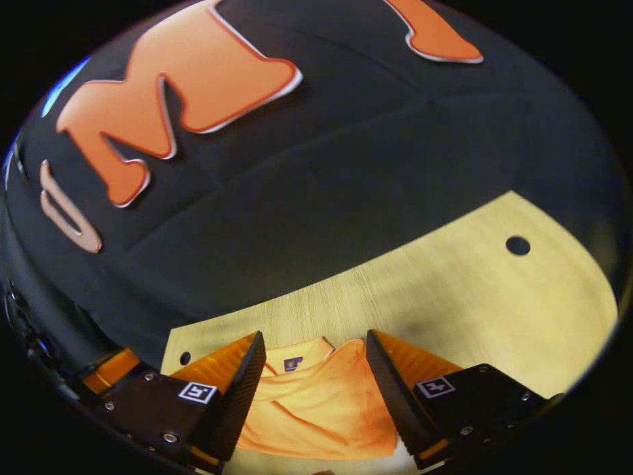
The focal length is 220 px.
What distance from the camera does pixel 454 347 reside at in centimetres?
22.1

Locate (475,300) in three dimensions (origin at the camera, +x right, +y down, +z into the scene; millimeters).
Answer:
(245, 107, 256)

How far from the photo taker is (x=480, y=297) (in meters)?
0.254

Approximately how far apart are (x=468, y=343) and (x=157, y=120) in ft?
1.761

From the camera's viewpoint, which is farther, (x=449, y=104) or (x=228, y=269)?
(x=228, y=269)

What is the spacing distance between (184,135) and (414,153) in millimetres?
320

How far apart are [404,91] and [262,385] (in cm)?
55.1

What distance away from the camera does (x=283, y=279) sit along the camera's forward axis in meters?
0.450

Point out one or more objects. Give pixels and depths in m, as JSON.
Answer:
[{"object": "table", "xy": [469, 293], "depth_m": 0.271}, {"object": "shirt", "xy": [317, 408], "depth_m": 0.218}, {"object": "small label", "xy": [293, 363], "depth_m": 0.309}]

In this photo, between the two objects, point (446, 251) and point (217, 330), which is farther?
point (217, 330)

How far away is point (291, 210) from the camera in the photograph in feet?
1.081

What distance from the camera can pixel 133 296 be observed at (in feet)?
1.443

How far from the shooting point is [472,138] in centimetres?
25.6

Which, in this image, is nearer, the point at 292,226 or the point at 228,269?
the point at 292,226

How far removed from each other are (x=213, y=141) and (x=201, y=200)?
0.106 m

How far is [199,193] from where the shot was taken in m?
0.283

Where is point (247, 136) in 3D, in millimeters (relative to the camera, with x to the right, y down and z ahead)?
(-84, -144, 237)

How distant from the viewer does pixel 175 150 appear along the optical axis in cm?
22.6
